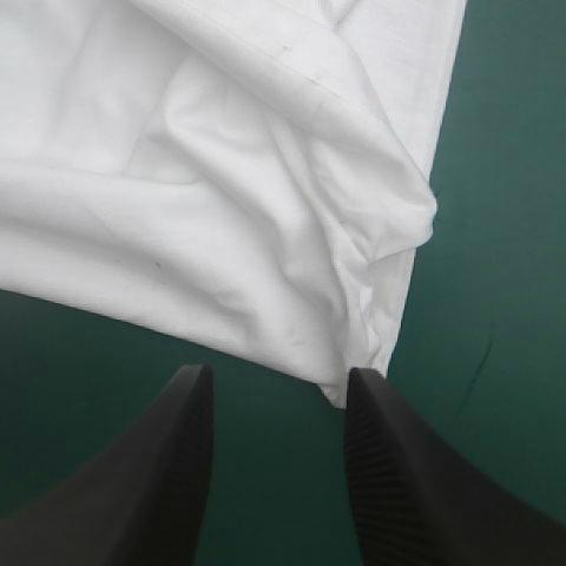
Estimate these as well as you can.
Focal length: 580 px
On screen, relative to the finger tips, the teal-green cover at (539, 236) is higher.
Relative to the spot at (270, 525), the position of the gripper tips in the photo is higher.
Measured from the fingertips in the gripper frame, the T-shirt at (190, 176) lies 37 millimetres left, 17 millimetres up and 141 millimetres forward.
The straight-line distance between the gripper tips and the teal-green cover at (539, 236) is 166 millimetres.
